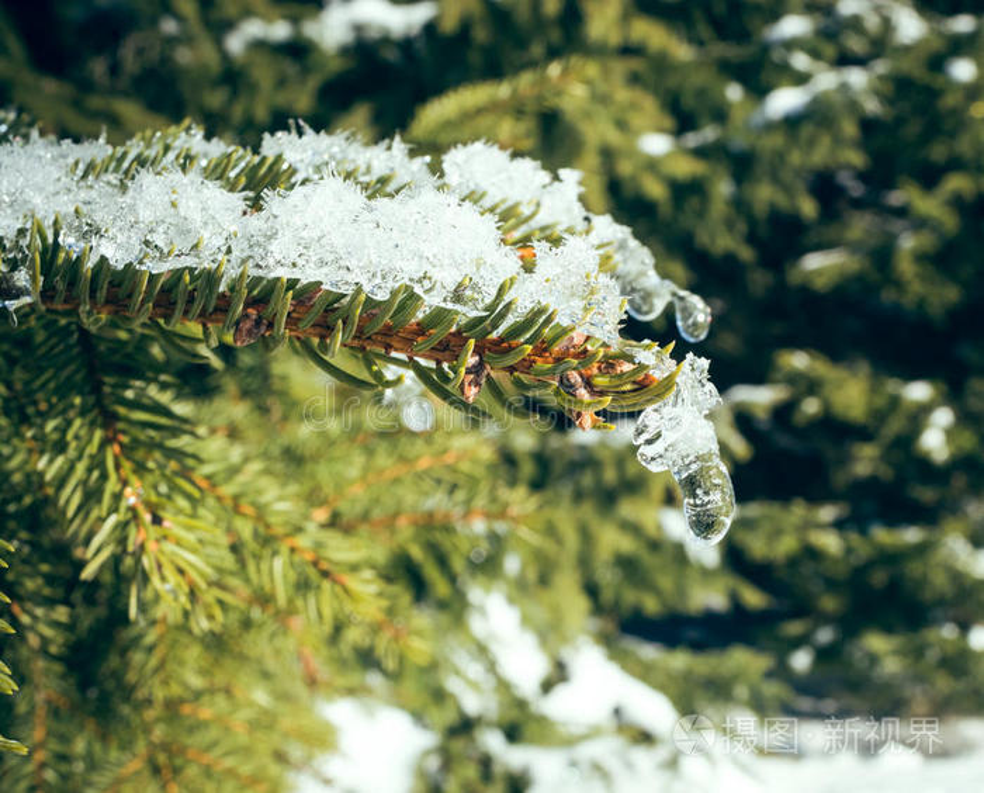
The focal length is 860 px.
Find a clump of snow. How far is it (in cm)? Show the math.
Location: (574, 217)
Opposite edges: (456, 146), (709, 312)
Span in the image = √((709 - 456)² + (312 - 146)²) = 303 px
Real span ≈ 7.9 cm
Depth = focal length × real span / span in the image = 860 × 7.9 / 303 = 22.4 cm
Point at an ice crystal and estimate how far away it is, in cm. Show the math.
Location: (689, 450)
Opposite edges: (688, 355), (711, 543)
Span in the image = √((711 - 688)² + (543 - 355)²) = 189 px
Real span ≈ 3.9 cm
Depth = focal length × real span / span in the image = 860 × 3.9 / 189 = 17.7 cm
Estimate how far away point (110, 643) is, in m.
0.294
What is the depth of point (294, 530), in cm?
25.6
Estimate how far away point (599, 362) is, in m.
0.180
